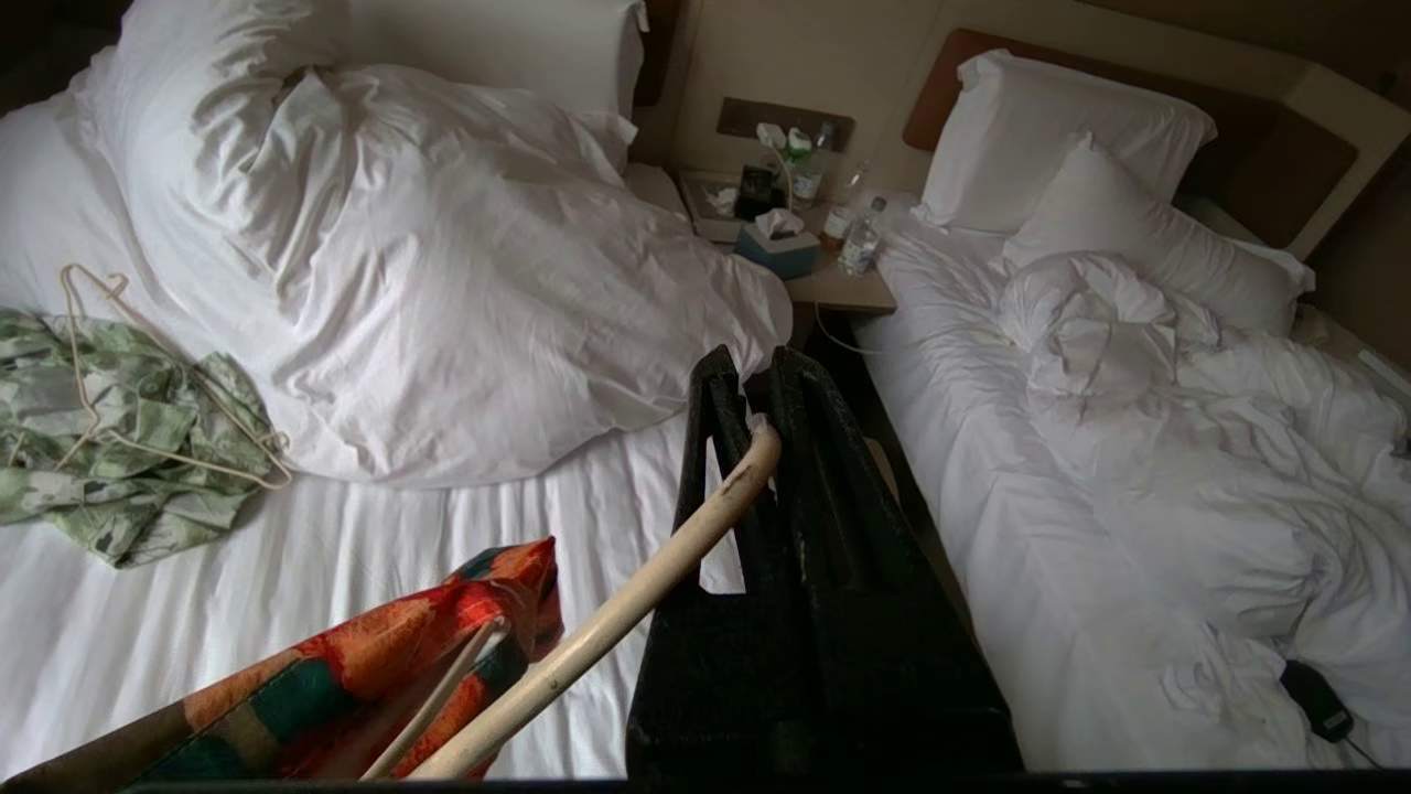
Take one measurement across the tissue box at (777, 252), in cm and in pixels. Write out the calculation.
Physical size: about 18.7 cm
Edges: (736, 245), (816, 259)
Size in pixels = sqrt((816 - 736)^2 + (259 - 245)^2) = 81 px
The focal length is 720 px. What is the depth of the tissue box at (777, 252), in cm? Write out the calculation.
Depth = focal length * physical size / size in pixels = 720 * 18.7 / 81 = 166.2 cm
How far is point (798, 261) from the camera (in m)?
1.592
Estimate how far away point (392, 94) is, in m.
0.978
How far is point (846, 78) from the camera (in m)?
1.688
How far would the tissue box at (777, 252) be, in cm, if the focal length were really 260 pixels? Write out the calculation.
Depth = focal length * physical size / size in pixels = 260 * 18.7 / 81 = 60.0 cm
